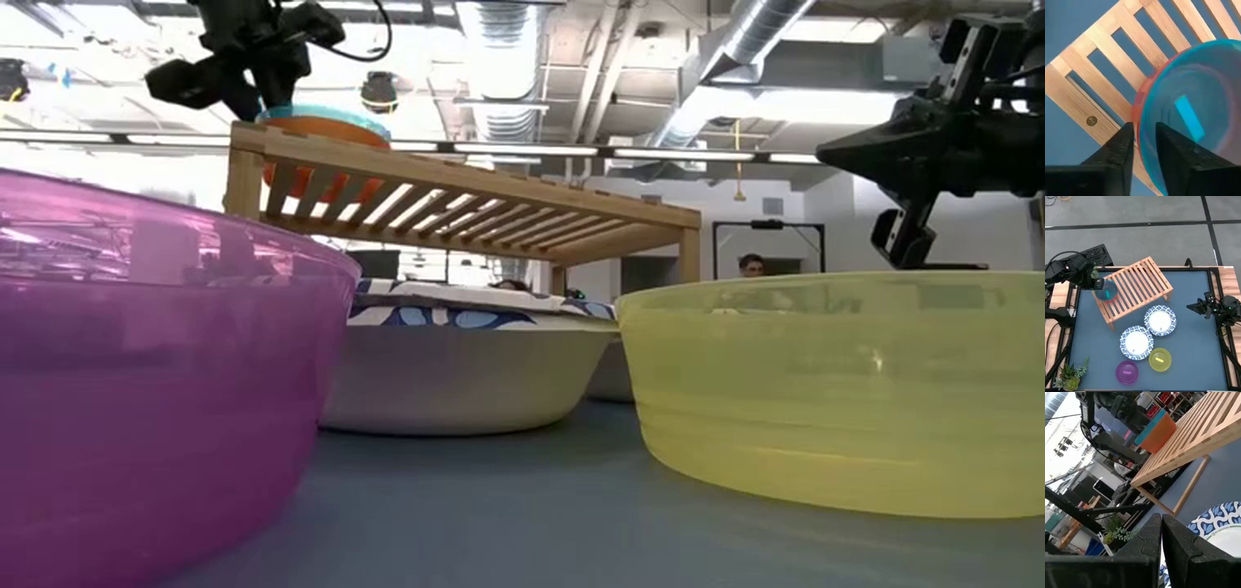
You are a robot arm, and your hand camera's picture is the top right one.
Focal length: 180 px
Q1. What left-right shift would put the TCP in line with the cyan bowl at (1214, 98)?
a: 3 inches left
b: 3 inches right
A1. b: 3 inches right

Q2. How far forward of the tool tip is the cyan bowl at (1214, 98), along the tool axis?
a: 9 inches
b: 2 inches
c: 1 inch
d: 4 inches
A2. b: 2 inches

